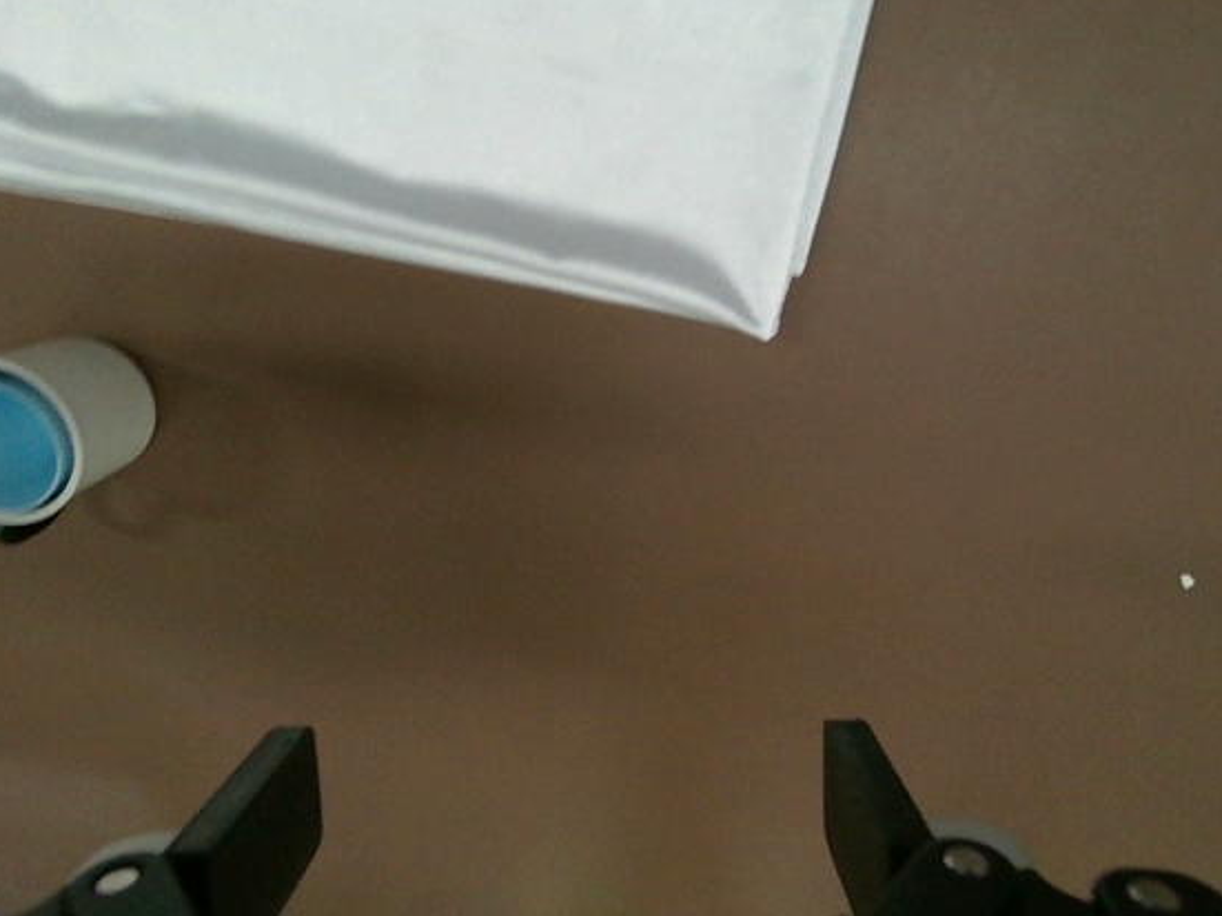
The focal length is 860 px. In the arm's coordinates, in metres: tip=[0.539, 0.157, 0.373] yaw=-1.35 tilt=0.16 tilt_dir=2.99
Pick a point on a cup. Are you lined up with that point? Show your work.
Cup: at (32, 424)
Spot straight below the gripper: (642, 357)
Gap right in the image ≈ -0.323 m
Gap up in the image ≈ -0.016 m
Image right, in the arm's axes = (cos(yaw), sin(yaw)) = (cos(-1.35), sin(-1.35)) = (0.219, -0.976)
Image up, in the arm's axes = (-sin(yaw), cos(yaw)) = (0.976, 0.219)
Move = gap right × image right + gap up × image up = -0.323 × (0.219, -0.976) + (-0.016) × (0.976, 0.219) = (-0.086, 0.312) m
Target = tip + move = (0.539, 0.157) + (-0.086, 0.312) = (0.453, 0.469) m
Length of the move = √((-0.086)² + 0.312²) = 0.324 m
Lined up (within 0.02 m)? 0.324 ≥ 0.02, so no
